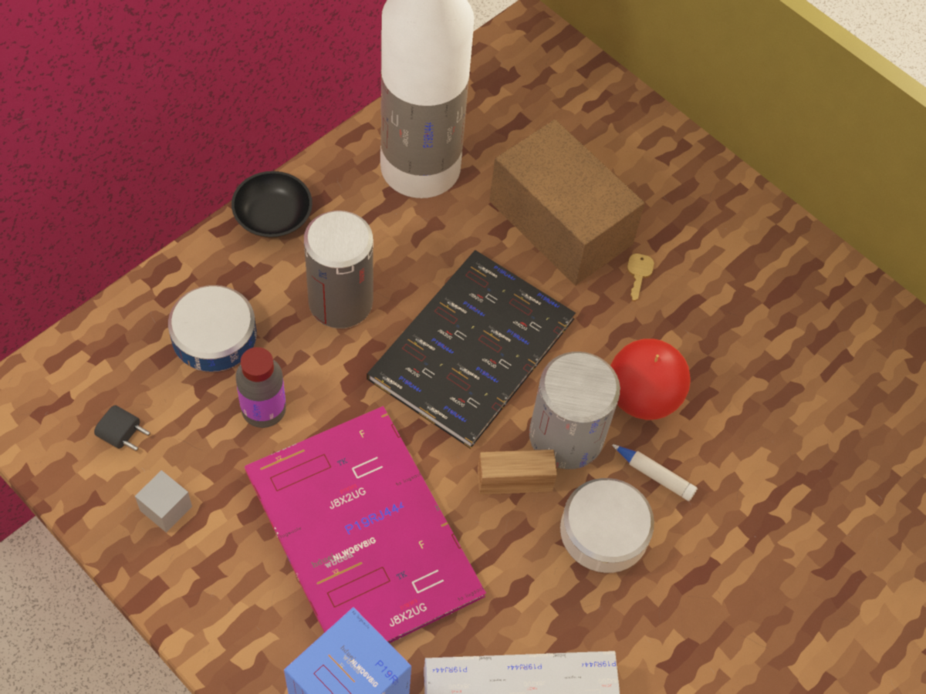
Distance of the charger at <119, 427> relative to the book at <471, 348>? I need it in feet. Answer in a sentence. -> It comes to 1.2 feet.
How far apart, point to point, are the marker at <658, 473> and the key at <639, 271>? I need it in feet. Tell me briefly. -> Approximately 0.8 feet.
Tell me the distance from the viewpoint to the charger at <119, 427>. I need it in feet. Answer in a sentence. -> The depth is 4.4 feet.
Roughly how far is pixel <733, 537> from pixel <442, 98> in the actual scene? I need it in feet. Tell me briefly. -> Approximately 1.7 feet.
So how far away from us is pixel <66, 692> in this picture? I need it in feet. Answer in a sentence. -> The camera is 6.6 feet from pixel <66, 692>.
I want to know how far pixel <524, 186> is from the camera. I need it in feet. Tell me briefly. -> 4.7 feet from the camera.
